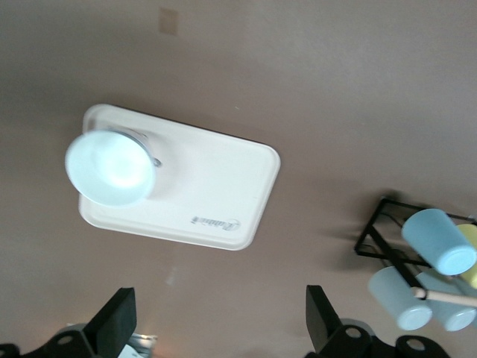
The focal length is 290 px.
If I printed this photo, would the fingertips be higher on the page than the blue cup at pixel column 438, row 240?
No.
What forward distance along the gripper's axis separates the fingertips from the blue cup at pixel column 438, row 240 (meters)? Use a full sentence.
Measured along the approach axis, the fingertips are short of the blue cup at pixel column 438, row 240 by 0.256m.
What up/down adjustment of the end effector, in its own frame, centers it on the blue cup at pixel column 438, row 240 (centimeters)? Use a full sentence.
The up/down offset of the blue cup at pixel column 438, row 240 from the tool axis, in the tool frame, is 4.6cm down.
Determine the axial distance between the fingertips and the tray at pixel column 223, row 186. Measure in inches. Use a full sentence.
The approach depth from the fingertips to the tray at pixel column 223, row 186 is about 13.5in.
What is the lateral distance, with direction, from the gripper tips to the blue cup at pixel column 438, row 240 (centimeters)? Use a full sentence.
Relative to the jaws, the side-to-side position of the blue cup at pixel column 438, row 240 is 30.2cm to the right.
